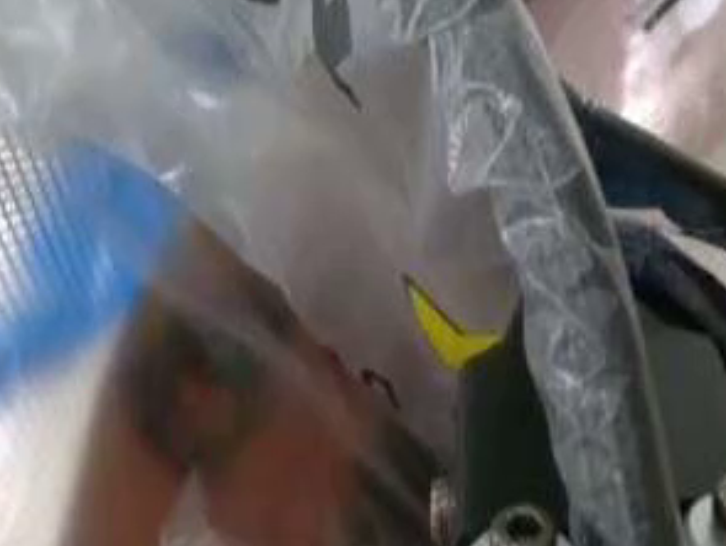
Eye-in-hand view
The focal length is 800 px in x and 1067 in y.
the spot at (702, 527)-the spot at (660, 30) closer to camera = spot at (702, 527)
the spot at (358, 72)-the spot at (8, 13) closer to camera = spot at (358, 72)
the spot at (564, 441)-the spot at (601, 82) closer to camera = spot at (564, 441)
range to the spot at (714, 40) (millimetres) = 308
